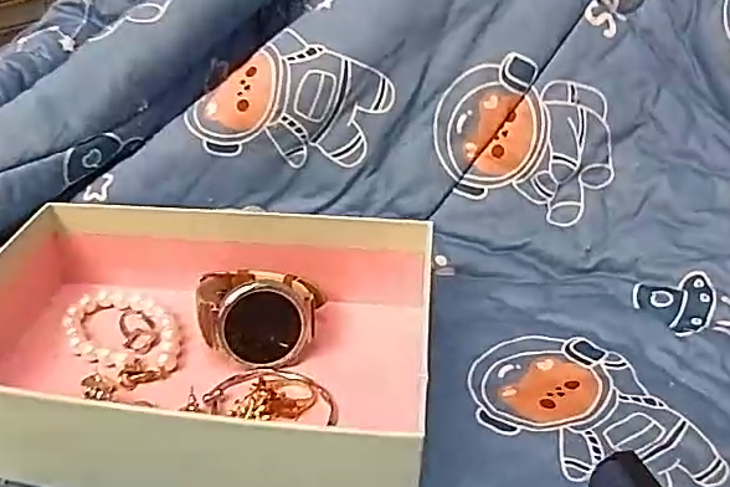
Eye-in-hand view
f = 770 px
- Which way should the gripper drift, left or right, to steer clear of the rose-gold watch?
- right
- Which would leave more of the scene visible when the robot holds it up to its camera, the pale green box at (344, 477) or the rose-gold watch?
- the rose-gold watch
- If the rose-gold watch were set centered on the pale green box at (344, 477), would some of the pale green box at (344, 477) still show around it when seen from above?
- yes
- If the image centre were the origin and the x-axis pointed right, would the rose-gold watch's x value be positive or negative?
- negative
